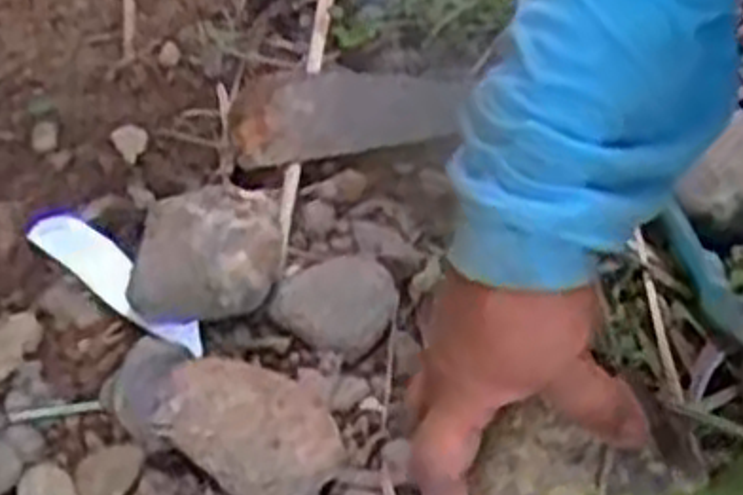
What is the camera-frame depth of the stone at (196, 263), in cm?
63.6
